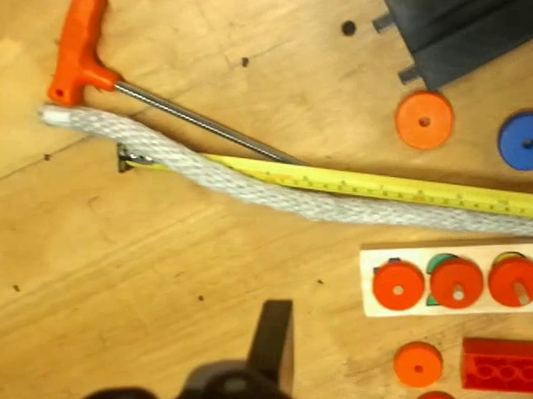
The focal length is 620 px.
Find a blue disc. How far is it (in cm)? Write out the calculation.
Location: (530, 132)
Edges: (528, 112), (528, 169)
Size in pixels = 169 - 112 = 57 px
True size ~ 3.7 cm
Depth = focal length * true size / size in pixels = 620 * 3.7 / 57 = 40.2 cm
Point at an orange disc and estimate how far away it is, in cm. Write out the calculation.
Location: (424, 111)
Edges: (395, 120), (453, 120)
Size in pixels = 453 - 395 = 58 px
True size ~ 3.7 cm
Depth = focal length * true size / size in pixels = 620 * 3.7 / 58 = 39.6 cm
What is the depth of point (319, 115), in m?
0.417
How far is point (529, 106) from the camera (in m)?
0.404
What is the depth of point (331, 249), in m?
0.456
